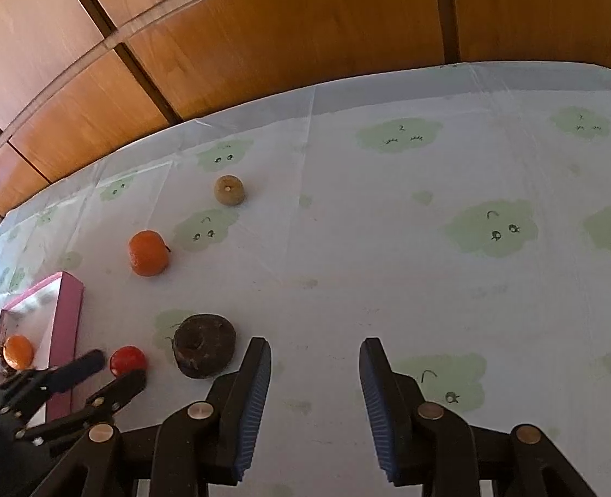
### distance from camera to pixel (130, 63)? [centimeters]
35.1 centimeters.

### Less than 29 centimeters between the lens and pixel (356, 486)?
Yep.

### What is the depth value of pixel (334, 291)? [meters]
0.214 meters.

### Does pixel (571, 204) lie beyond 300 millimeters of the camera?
Nope.

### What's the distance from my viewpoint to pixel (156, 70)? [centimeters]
36.1 centimeters.

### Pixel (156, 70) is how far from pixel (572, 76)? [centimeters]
49.7 centimeters.

